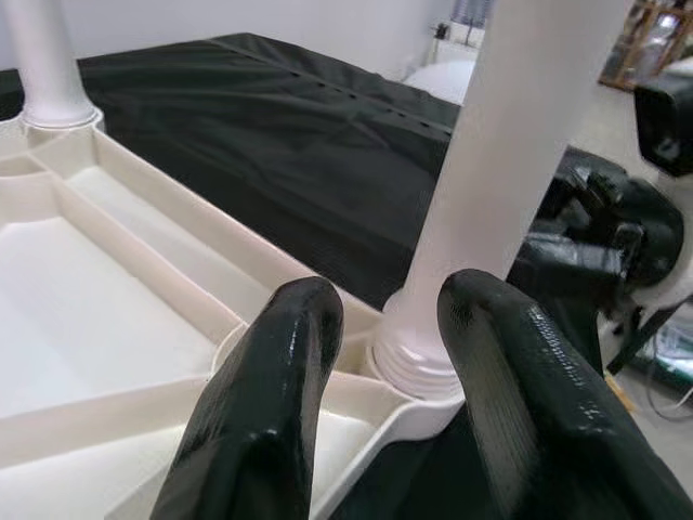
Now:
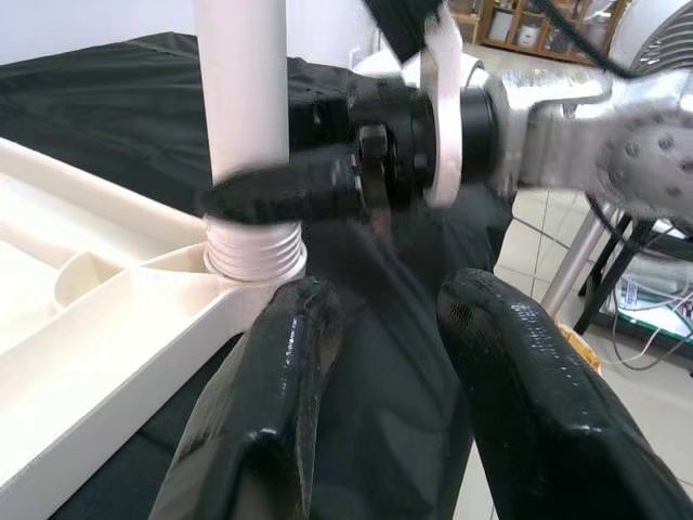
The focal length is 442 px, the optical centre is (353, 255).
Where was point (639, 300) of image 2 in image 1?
[679, 348]
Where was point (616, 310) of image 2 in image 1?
[654, 355]
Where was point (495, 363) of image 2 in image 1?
on the gripper
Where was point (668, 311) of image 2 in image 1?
out of view
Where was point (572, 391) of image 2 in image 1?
on the gripper
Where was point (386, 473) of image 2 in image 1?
out of view
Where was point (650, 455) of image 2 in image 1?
on the gripper
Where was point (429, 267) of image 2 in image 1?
hidden
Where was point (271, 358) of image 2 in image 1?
on the gripper
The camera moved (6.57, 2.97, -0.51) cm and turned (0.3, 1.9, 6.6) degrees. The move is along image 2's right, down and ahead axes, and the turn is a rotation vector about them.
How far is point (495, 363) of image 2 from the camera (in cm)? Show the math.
In image 1: it moves with the camera, so can't triangulate
Depth by eye ≈ 7.2 cm
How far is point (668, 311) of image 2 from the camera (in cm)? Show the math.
In image 1: out of view, so can't triangulate
Depth by eye ≈ 107.9 cm
